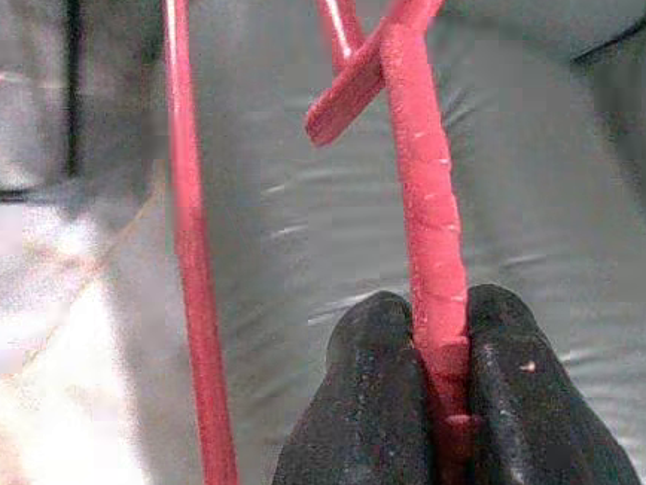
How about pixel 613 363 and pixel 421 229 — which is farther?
pixel 613 363

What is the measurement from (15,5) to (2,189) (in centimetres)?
33.0

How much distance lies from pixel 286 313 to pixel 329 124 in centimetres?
32.1

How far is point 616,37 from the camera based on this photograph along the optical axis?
792 millimetres

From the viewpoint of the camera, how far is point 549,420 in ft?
0.198

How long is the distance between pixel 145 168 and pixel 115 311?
0.229 metres

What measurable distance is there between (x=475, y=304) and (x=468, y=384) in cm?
1.3

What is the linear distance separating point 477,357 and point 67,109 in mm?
815

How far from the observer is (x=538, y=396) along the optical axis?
0.206ft

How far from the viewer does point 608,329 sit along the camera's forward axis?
0.511 metres

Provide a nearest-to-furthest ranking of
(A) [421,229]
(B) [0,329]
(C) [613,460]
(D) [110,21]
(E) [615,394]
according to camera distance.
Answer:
1. (C) [613,460]
2. (A) [421,229]
3. (E) [615,394]
4. (B) [0,329]
5. (D) [110,21]

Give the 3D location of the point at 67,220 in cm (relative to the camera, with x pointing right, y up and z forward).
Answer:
(-33.4, 2.7, 83.0)

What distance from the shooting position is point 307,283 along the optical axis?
43.1 cm

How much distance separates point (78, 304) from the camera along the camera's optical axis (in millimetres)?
779

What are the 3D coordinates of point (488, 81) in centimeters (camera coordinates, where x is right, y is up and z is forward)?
(17.3, 16.7, 61.9)

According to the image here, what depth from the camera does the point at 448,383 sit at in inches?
2.81

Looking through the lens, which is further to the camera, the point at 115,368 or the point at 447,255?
the point at 115,368

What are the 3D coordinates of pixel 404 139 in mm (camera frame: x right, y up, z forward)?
(12, 14, 84)

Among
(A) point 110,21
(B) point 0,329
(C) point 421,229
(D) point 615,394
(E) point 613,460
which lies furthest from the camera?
(A) point 110,21

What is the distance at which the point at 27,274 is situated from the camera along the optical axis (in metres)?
0.778

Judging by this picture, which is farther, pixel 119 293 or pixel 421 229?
pixel 119 293

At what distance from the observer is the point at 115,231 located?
84.7 cm
